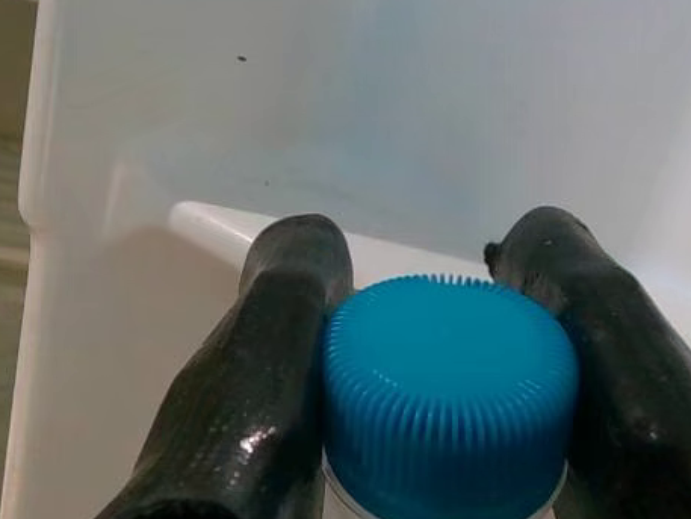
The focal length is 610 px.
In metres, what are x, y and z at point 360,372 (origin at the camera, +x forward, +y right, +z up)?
(0.065, 0.002, -0.012)

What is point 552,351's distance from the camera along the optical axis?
0.07 meters

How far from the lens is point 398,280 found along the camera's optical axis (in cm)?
7.7

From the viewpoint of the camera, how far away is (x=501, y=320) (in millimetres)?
71

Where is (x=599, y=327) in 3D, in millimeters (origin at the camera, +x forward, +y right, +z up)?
(66, 28, -7)

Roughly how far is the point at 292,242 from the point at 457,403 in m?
0.03

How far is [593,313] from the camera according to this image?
68 mm

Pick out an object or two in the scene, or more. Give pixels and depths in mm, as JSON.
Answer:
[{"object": "blue-capped bottle", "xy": [448, 421], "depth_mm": 60}]

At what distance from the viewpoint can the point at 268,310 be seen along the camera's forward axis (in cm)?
6.9

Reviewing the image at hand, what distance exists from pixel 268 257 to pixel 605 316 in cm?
4.2

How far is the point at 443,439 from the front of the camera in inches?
2.36

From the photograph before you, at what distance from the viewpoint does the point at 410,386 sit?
63 mm

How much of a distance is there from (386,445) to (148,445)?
0.02 metres

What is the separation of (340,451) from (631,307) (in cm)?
3.5

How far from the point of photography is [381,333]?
0.226 feet
